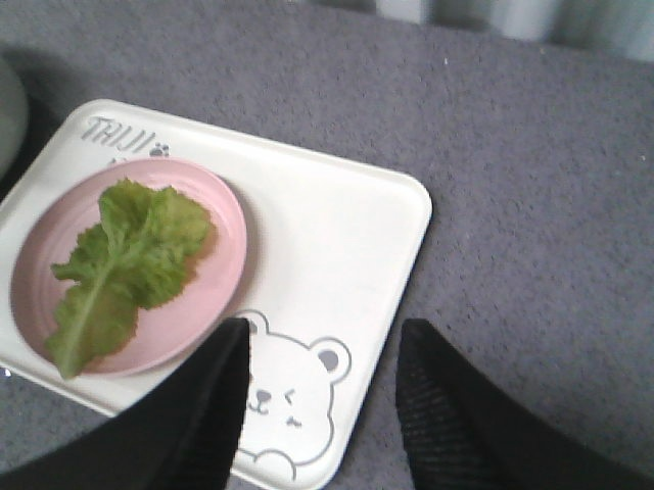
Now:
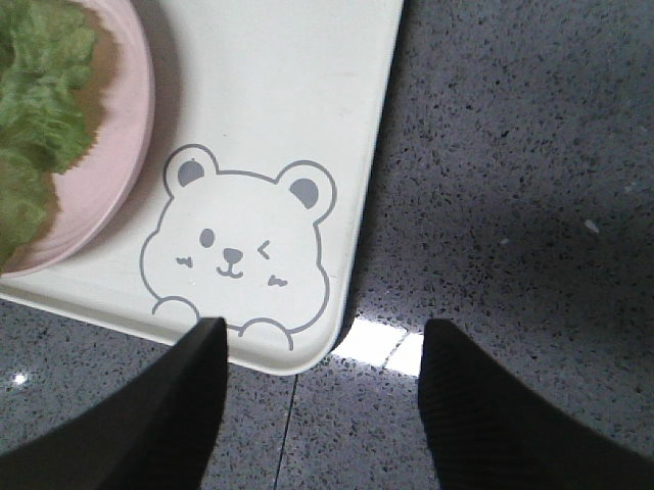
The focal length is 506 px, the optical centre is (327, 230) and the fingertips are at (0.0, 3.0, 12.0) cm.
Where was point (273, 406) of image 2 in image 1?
out of view
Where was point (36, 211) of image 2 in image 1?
[120, 333]
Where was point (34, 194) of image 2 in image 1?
[124, 320]
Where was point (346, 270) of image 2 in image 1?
[350, 423]
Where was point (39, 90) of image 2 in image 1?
[160, 251]
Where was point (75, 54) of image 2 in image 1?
[189, 234]
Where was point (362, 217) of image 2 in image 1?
[369, 385]
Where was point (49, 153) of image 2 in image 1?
[143, 294]
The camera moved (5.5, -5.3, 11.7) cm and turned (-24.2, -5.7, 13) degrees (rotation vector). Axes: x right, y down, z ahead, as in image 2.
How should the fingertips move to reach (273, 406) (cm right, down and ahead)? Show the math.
In image 1: out of view, so can't triangulate
Estimated depth ≈ 27.7 cm
Right of the camera = (x - centre x) · depth / focal length = (273 - 327) · 27.7 / 506 = -3.0 cm
Down from the camera = (y - centre y) · depth / focal length = (406 - 230) · 27.7 / 506 = 9.6 cm
Offset = (right, down, depth) - fingertips = (-3.0, 9.6, 27.7) - (0.0, 3.0, 12.0) = (-3.0, 6.6, 15.7) cm
Would the fingertips close on that exact spot? no
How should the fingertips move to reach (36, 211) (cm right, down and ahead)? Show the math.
In image 1: (120, 333)
Lens distortion: small
Corrected for the turn = (120, 333) rotated by (24.2, 5.7, -13) degrees = (182, 155)
Disparity in x = 182 - 36 = 146 px
Pixels from centre = 182 - 327 = -145 px
Depth = (focal length · move right - pixels from centre · move ahead) / disparity = (506 · 5.5 - (-145) · 11.7) / 146 = (2783 - (-1696.5)) / 146 = 4479.5 / 146 = 30.7 cm
Right of the camera ≈ -17.5 cm
Down from the camera ≈ -1.1 cm
Offset = (right, down, depth) - fingertips = (-17.5, -1.1, 30.7) - (0.0, 3.0, 12.0) = (-17.5, -4.1, 18.7) cm
Would the fingertips close on that exact spot? no
